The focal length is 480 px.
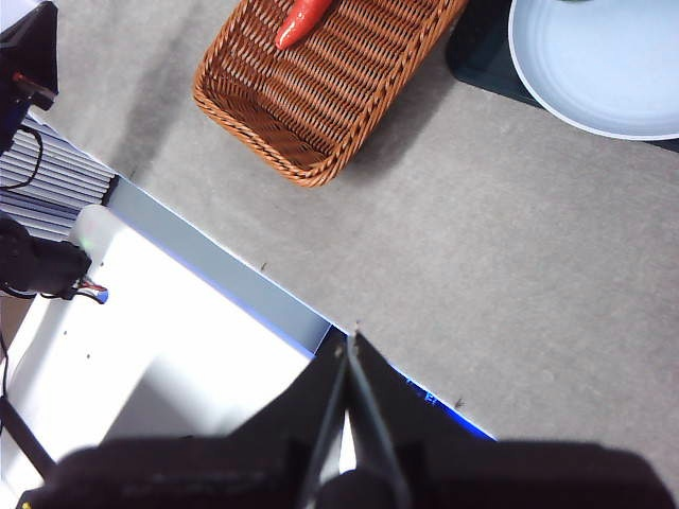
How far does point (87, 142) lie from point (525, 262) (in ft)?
1.760

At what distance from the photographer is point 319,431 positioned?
0.083m

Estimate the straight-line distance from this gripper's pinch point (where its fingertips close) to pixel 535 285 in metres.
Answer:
0.263

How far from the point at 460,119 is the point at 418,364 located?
206 mm

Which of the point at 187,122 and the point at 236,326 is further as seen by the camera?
the point at 187,122

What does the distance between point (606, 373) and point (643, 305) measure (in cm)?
5.3

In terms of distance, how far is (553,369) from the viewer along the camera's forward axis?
13.50 inches

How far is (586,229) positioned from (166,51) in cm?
49.8

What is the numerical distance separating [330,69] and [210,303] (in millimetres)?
263

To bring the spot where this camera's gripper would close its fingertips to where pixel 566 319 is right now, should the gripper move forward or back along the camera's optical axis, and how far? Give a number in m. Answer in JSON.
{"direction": "forward", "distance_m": 0.211}

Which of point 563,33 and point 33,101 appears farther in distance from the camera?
point 33,101

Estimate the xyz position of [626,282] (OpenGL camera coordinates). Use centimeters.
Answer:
(19.3, -2.1, -33.3)

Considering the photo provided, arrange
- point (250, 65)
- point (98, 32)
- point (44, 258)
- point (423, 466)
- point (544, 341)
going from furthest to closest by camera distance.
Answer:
point (98, 32) → point (44, 258) → point (250, 65) → point (544, 341) → point (423, 466)

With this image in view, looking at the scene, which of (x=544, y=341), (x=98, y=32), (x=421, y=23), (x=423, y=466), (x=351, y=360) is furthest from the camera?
(x=98, y=32)

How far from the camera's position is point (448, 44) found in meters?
0.416

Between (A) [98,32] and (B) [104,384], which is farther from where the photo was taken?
(A) [98,32]

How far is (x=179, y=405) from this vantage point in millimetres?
492

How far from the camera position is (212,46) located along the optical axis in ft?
1.471

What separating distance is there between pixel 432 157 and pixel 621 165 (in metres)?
0.140

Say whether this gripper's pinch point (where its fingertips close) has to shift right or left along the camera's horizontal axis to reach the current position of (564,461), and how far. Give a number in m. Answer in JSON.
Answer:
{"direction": "right", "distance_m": 0.025}

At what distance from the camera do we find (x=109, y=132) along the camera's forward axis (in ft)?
1.922

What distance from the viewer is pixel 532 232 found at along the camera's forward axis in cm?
36.4

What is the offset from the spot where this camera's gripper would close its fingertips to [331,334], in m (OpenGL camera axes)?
(-0.015, -0.048, -0.296)

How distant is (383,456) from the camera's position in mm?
82

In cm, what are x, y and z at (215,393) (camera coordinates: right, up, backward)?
(-13.2, -14.1, -48.0)

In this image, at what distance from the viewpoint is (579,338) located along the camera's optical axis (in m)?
0.339

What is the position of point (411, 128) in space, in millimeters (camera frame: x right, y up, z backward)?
(55, 109, -421)
